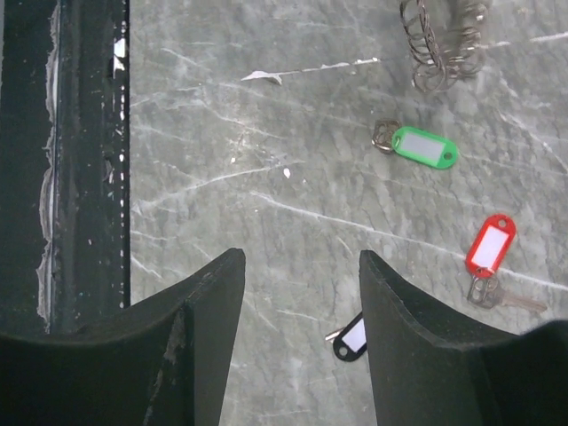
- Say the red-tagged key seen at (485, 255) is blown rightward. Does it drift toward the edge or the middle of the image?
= the edge
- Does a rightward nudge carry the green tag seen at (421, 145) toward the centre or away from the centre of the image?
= away from the centre
